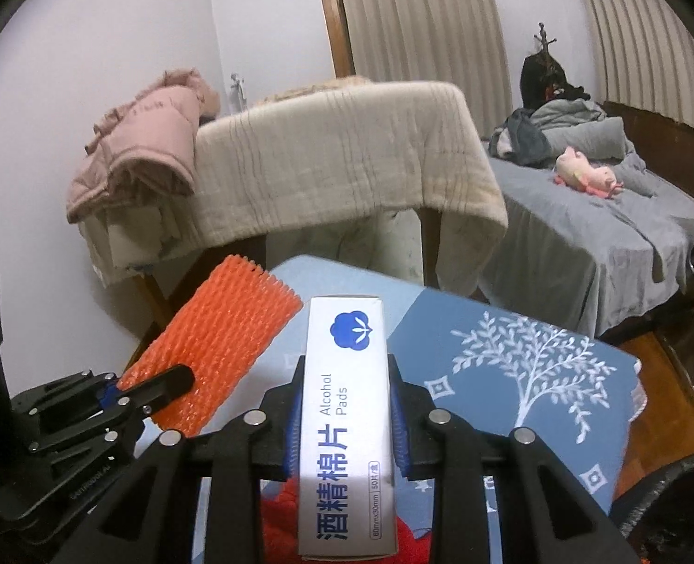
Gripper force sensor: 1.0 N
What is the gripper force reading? The gripper force sensor reads 1.0 N.
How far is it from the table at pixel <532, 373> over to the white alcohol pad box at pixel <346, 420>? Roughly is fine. Approximately 26cm.
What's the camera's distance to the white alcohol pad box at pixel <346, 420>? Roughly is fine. Close to 9cm.
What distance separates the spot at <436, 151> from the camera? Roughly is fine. Looks like 51cm.
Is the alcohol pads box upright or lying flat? The alcohol pads box is upright.
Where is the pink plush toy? The pink plush toy is on the bed with the grey sheet.
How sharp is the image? Somewhat soft and grainy.
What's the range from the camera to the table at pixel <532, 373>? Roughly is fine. It's about 24cm away.
